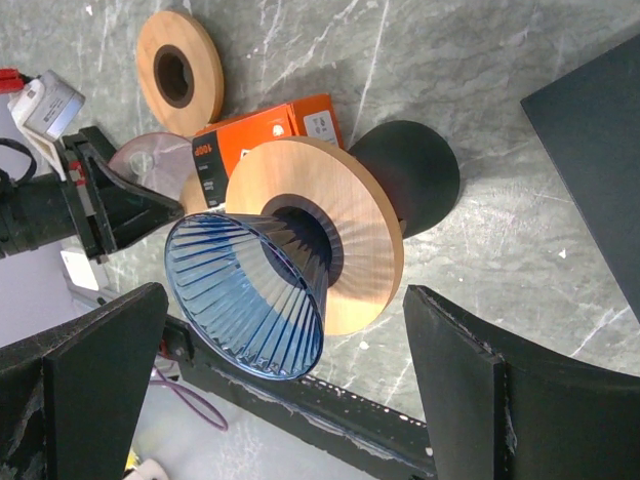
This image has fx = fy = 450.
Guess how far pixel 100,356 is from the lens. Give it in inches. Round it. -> around 4in
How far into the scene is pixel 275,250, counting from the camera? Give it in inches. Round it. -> around 7in
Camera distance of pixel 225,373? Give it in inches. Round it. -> around 26in
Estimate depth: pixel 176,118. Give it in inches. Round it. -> around 18in
